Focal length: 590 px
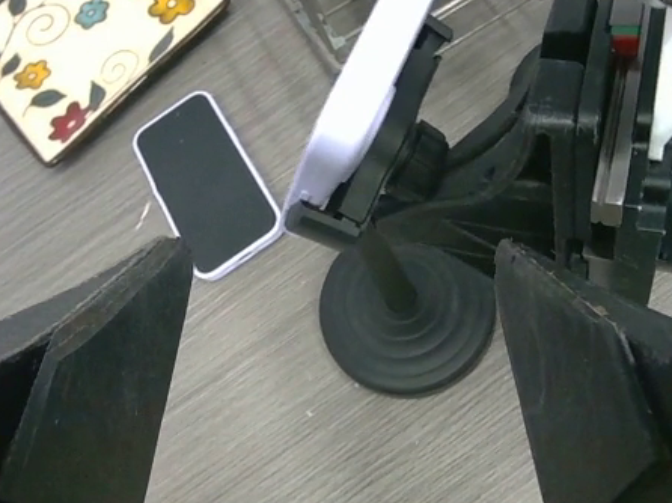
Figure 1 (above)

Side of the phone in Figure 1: left.
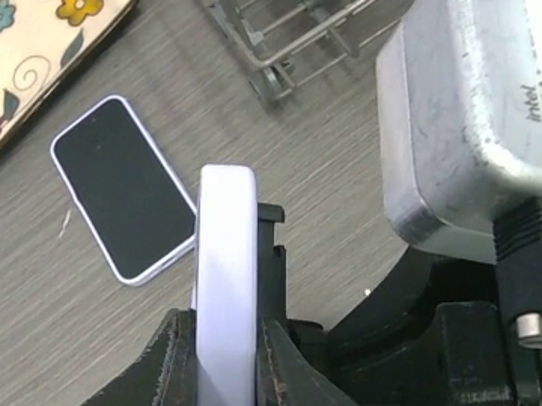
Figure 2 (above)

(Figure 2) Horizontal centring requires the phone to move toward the right.
